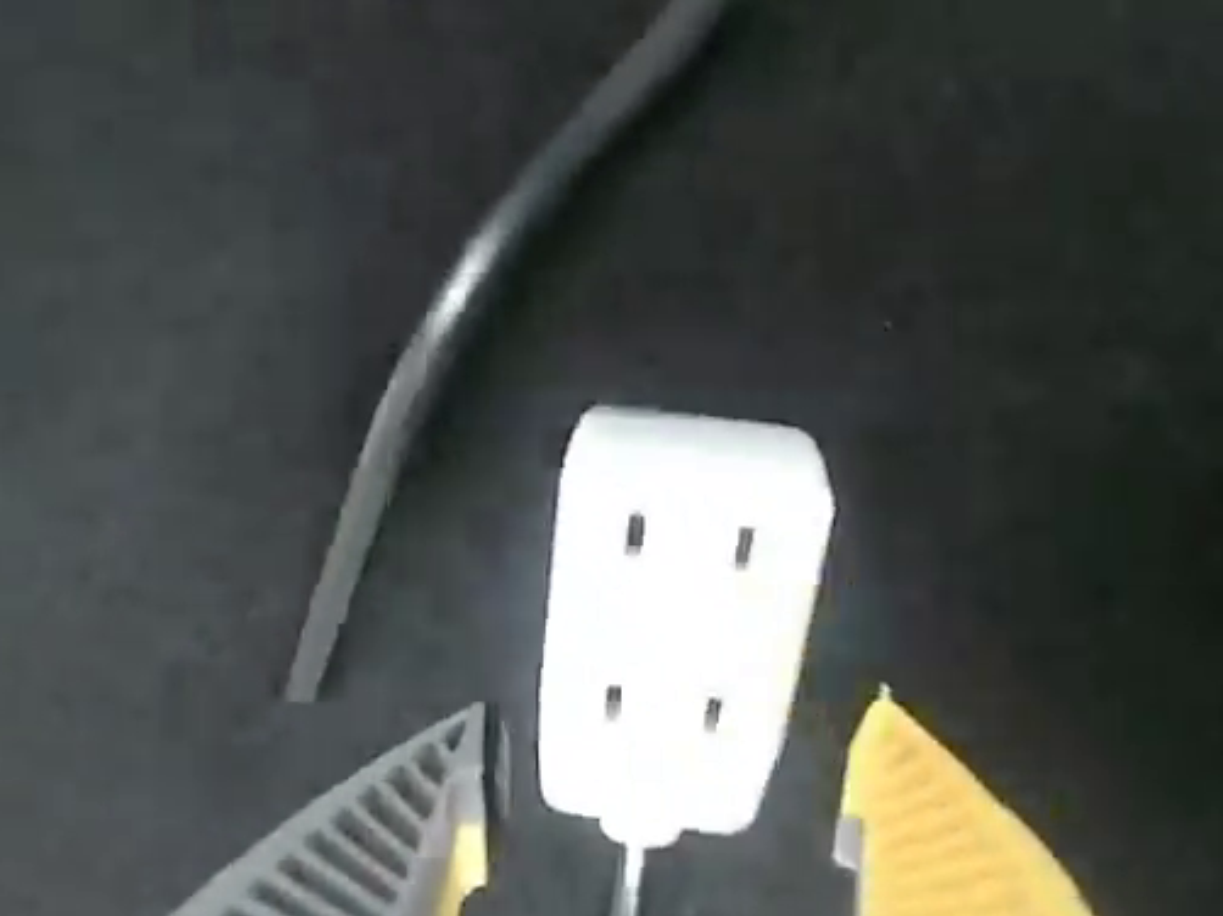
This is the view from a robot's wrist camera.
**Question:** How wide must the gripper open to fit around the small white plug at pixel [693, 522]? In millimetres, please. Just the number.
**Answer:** 28

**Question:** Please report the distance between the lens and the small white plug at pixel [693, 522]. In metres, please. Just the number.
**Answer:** 0.115

